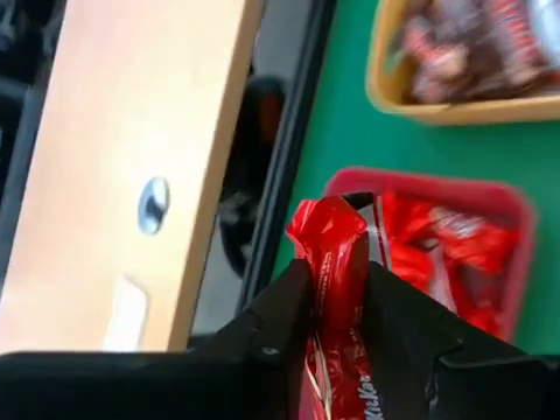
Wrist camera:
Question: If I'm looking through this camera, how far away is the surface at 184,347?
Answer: 17.8 inches.

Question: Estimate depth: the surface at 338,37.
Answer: 14.6 inches.

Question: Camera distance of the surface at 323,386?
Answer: 3.5 inches.

